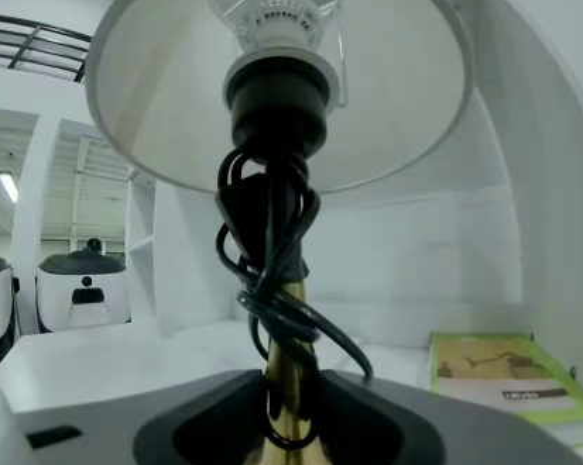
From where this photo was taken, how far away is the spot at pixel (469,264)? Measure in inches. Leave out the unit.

11.9

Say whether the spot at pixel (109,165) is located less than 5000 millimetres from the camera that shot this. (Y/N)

Y.

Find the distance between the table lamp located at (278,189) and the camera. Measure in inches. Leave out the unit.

3.8

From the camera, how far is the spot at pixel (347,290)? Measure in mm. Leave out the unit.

417

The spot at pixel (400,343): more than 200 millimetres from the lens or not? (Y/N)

Y.

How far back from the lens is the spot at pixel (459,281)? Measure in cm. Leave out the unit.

30.6

